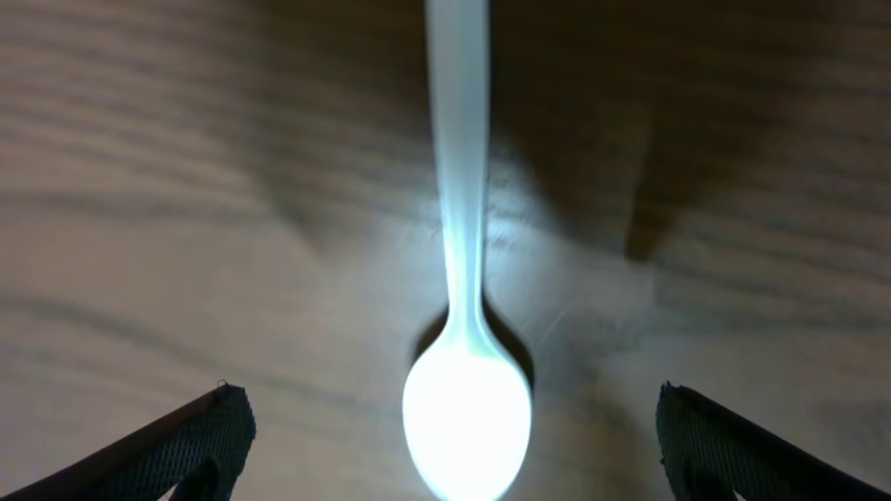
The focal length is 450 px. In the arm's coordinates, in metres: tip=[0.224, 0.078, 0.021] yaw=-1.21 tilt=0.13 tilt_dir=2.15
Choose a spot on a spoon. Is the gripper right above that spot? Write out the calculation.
Spoon: at (465, 397)
Going straight down, the gripper lands at: (461, 315)
Error right in the picture: about 0.002 m
Error up in the picture: about -0.029 m
Picture right, in the arm's axes = (cos(yaw), sin(yaw)) = (cos(-1.21), sin(-1.21)) = (0.353, -0.936)
Picture up, in the arm's axes = (-sin(yaw), cos(yaw)) = (0.936, 0.353)
Move = error right * picture right + error up * picture up = 0.002 * (0.353, -0.936) + (-0.029) * (0.936, 0.353) = (-0.026, -0.012) m
New position = tip + move = (0.224, 0.078) + (-0.026, -0.012) = (0.198, 0.066) m
Distance to move = sqrt((-0.026)^2 + (-0.012)^2) = 0.029 m
Lined up (within 0.02 m)? 0.029 >= 0.02, so no
